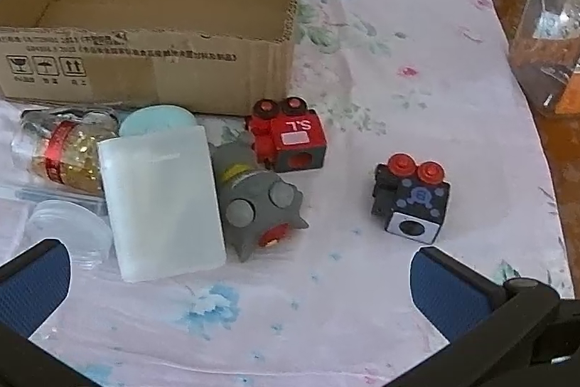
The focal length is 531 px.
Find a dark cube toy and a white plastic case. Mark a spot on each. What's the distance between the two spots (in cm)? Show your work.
Dark cube toy: at (408, 202), depth ~ 32.0 cm
White plastic case: at (165, 202), depth ~ 29.2 cm
Offset in the image plane ~ 14.8 cm
Depth offset = 32.0 - 29.2 = 2.8 cm
Total distance = sqrt(offset in the image plane**2 + depth offset**2) = sqrt(14.8**2 + 2.8**2) = 15.1 cm
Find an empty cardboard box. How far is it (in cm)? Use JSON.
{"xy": [146, 56], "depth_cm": 37.2}
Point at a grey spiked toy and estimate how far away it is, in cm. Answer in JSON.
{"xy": [259, 207], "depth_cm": 31.3}
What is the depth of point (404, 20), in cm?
50.6
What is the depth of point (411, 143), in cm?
39.0
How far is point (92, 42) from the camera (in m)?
0.37
